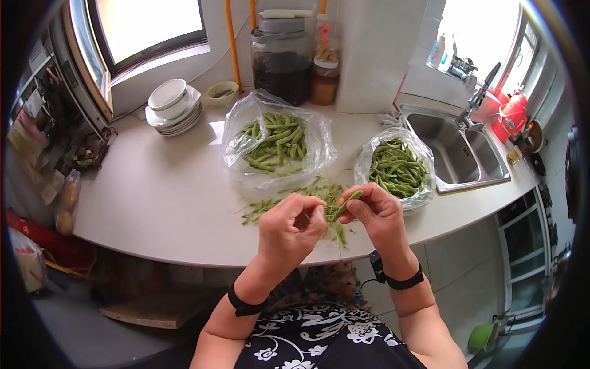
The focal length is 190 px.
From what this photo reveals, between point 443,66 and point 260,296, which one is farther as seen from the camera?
point 443,66

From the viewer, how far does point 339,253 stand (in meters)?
0.351

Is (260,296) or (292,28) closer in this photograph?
(260,296)

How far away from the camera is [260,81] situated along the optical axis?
0.474 m

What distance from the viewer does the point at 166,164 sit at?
1.640 ft

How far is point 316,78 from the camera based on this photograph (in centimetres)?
50.2

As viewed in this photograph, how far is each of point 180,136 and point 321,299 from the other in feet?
2.149

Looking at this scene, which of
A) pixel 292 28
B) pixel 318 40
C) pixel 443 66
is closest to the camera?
pixel 292 28

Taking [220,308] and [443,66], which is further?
[443,66]

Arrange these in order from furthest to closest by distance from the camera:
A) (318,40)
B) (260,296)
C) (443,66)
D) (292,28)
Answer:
(443,66) > (318,40) > (292,28) > (260,296)

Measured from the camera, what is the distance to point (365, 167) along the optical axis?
0.382 metres

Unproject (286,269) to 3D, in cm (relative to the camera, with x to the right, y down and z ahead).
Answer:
(-0.9, 11.7, 21.9)

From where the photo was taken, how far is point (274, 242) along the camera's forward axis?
0.211 metres

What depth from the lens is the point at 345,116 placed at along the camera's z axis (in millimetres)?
562

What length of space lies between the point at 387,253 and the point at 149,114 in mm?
694

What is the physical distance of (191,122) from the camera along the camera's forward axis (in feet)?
1.618

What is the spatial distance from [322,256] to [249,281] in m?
0.180

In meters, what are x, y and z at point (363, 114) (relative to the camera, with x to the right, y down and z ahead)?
(0.227, -0.201, 0.563)

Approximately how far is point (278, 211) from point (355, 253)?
0.222m

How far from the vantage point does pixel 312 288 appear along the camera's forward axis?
21.22 inches

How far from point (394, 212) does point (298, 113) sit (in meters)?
0.326

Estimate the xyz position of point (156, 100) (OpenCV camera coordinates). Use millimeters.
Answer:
(-410, -227, 422)

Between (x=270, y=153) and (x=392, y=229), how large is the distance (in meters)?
0.328
